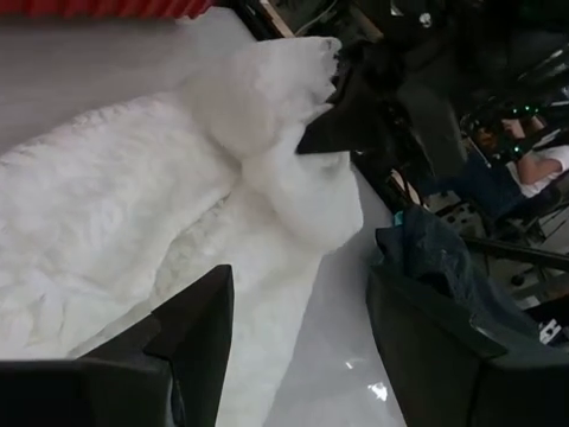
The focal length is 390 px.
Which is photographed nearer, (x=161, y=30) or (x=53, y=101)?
(x=53, y=101)

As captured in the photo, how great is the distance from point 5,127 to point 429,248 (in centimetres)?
44.6

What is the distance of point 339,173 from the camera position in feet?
1.072

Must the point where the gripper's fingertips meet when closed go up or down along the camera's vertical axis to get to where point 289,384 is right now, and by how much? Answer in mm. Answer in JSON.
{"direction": "down", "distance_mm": 122}

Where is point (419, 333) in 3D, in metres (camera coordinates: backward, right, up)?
(-0.078, 0.027, -0.024)

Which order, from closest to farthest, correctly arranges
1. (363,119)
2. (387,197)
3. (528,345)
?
1. (528,345)
2. (363,119)
3. (387,197)

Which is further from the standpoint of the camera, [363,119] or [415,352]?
[363,119]

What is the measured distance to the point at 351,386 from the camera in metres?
0.376

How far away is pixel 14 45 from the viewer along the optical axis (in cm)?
29.1

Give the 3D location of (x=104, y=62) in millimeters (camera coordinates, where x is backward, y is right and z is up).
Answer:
(-356, -171, 144)

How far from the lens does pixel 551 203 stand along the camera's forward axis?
2438 millimetres

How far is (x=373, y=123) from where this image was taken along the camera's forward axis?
280mm

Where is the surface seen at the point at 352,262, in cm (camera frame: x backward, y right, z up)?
(-50.3, 8.8, -6.4)

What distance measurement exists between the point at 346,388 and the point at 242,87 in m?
0.291

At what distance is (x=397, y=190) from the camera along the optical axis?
2.284ft

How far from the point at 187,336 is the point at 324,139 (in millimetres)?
244

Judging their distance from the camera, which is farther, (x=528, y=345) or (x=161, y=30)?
(x=161, y=30)

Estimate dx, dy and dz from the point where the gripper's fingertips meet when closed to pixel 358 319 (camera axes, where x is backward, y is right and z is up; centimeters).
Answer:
(-33.6, 8.1, -10.2)

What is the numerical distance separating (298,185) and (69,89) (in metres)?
0.206

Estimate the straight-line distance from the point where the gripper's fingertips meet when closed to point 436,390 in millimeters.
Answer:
46

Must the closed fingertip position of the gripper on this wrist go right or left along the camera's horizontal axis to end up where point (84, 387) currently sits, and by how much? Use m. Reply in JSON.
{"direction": "left", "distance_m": 0.023}

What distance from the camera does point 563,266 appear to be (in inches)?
24.50

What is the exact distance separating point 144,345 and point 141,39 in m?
0.433

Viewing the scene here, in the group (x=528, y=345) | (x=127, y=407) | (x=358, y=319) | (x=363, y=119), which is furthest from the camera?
(x=358, y=319)

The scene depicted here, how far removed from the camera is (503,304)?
56.2 centimetres

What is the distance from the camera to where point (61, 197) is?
8.97 inches

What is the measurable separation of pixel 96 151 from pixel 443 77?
240 mm
